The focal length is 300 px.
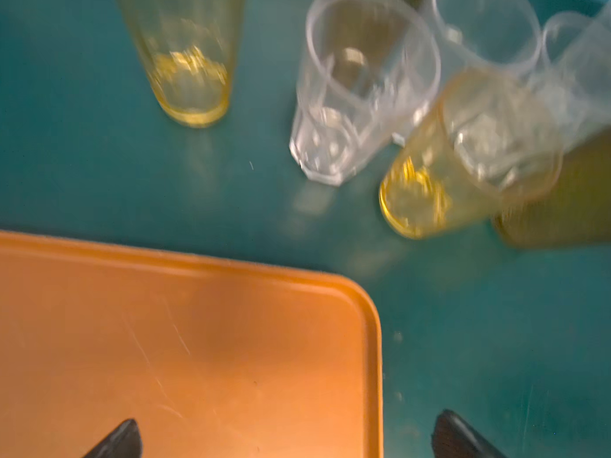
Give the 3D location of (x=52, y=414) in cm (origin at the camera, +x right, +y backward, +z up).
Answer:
(-14.5, -15.1, -9.9)

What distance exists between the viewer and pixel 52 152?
0.200 metres

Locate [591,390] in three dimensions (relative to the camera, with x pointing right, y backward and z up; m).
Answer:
(0.237, -0.251, -0.125)

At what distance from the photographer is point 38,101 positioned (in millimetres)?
209

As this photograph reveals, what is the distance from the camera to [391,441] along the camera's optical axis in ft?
0.639

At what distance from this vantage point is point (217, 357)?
0.182m

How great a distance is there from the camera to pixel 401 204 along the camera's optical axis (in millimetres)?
233

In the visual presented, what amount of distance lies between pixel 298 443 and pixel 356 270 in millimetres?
118

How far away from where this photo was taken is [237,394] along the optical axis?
17.7 cm

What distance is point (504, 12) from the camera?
240 millimetres

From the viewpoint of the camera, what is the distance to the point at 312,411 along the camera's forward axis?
185 mm

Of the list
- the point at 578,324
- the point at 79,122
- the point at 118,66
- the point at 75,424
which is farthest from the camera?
the point at 578,324

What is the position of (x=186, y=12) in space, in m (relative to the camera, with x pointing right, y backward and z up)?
(-0.061, -0.156, 0.101)

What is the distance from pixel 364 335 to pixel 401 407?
0.173 feet

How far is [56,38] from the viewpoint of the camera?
0.749 feet

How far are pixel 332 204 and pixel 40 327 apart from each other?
21.2 centimetres

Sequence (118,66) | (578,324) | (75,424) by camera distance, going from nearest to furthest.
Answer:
(75,424) → (118,66) → (578,324)

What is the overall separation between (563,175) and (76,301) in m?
0.335

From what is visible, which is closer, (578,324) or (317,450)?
(317,450)

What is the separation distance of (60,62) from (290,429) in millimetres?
299

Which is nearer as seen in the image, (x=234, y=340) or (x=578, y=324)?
(x=234, y=340)

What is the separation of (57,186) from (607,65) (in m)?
0.409

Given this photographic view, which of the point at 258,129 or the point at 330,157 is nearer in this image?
the point at 330,157
